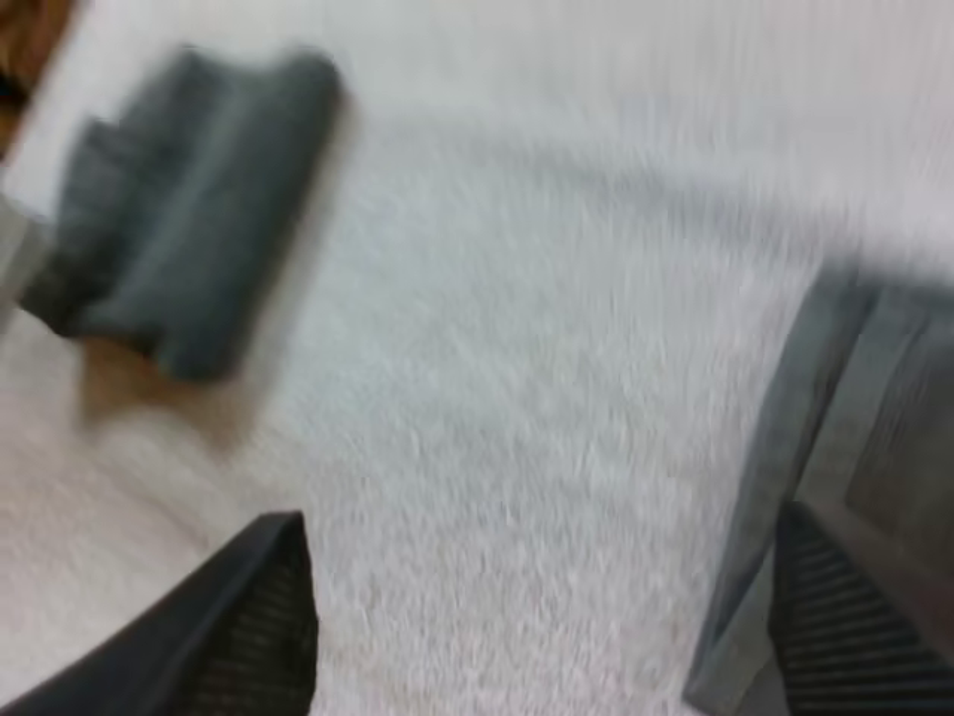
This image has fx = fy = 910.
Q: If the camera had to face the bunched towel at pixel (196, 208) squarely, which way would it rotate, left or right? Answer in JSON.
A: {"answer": "left"}
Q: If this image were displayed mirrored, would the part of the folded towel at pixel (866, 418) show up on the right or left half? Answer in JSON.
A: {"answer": "left"}
